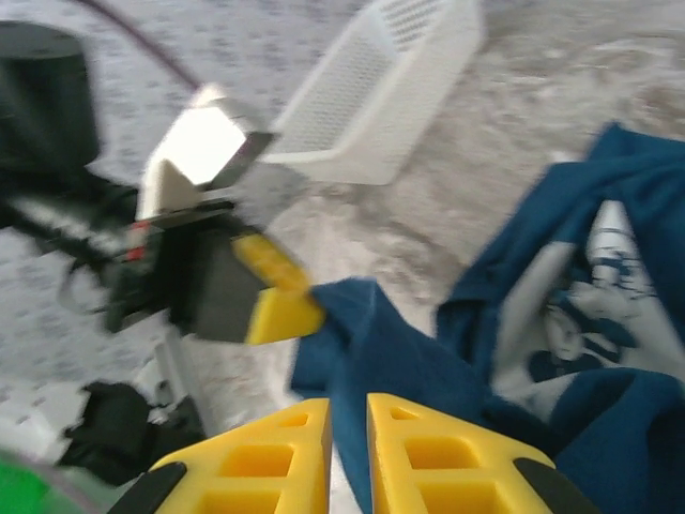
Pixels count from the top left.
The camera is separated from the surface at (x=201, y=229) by 224 mm.
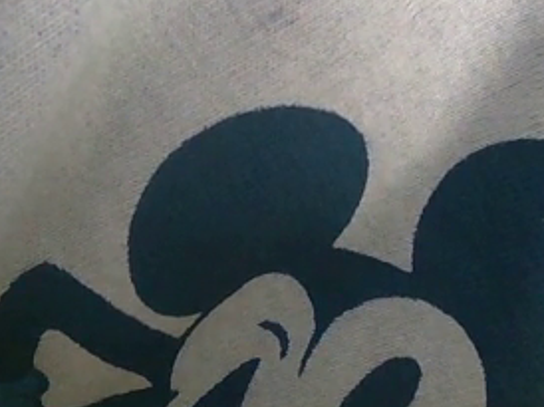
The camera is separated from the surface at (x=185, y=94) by 73 mm.
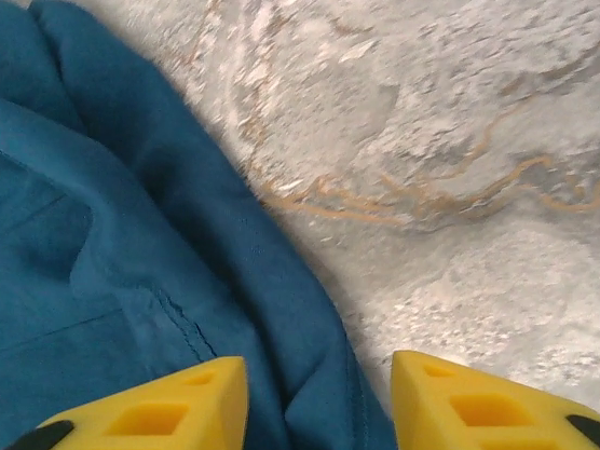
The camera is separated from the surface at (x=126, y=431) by 71 mm.
